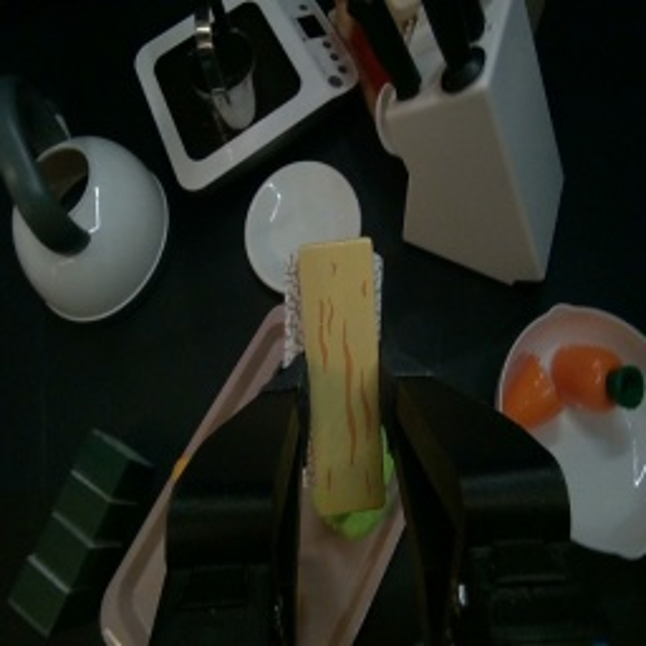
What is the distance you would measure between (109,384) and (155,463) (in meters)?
0.07

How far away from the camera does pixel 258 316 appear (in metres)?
0.32

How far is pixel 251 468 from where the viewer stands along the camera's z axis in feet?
0.26

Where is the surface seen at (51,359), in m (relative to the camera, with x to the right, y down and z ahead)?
(-0.228, 0.024, 0.328)

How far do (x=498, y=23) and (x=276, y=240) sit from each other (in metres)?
0.20

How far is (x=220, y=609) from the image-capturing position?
0.07 metres

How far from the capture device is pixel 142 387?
1.024ft

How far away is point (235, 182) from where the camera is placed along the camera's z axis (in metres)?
0.36

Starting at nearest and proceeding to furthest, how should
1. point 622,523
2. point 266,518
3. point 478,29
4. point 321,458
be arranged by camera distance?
point 266,518
point 321,458
point 478,29
point 622,523

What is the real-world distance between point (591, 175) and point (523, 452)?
0.33m

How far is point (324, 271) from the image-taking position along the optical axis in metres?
0.13

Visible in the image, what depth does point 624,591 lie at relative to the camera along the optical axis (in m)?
0.24

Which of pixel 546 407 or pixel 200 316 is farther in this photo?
pixel 200 316

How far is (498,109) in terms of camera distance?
0.688 ft

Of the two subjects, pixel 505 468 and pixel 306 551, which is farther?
pixel 306 551

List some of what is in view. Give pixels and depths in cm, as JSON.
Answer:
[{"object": "egg sushi", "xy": [344, 374], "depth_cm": 12.8}, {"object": "small white plate", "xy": [301, 223], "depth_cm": 33.9}]

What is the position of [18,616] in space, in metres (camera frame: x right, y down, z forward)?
(-0.209, 0.151, 0.268)

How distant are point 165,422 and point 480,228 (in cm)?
25.5
